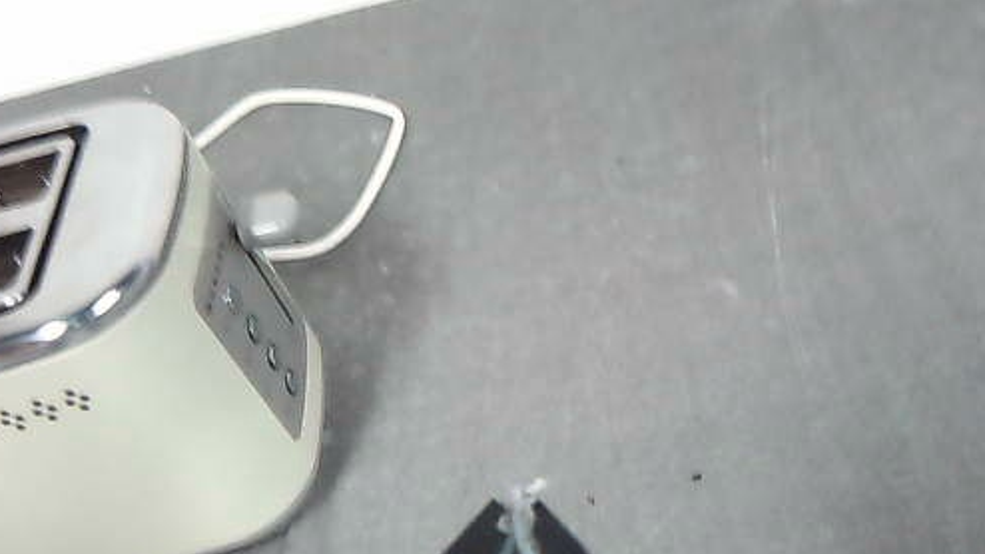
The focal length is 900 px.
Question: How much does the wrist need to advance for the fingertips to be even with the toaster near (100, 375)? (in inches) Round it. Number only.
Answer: 8

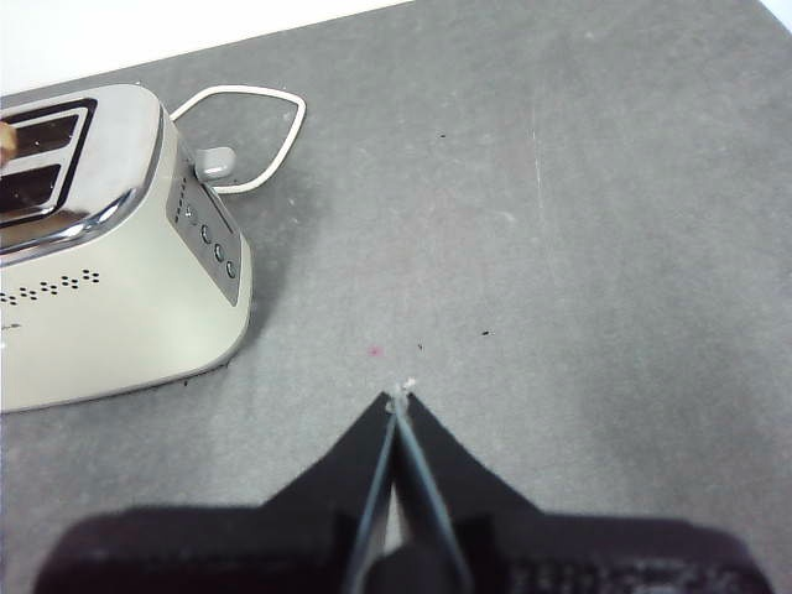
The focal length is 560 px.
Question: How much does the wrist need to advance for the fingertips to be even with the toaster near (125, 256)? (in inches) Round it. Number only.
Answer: 8

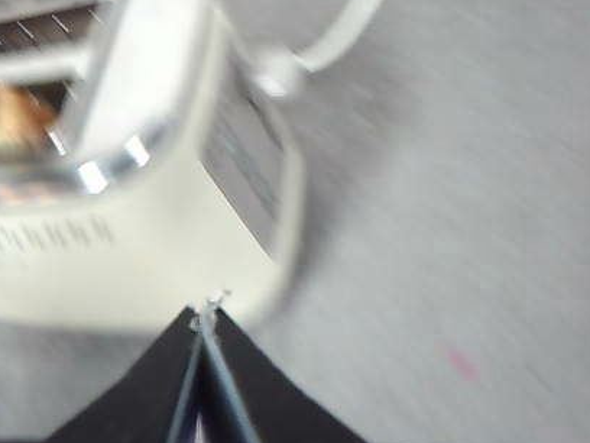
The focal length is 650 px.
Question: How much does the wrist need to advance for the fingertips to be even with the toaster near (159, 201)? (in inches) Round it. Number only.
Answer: 6

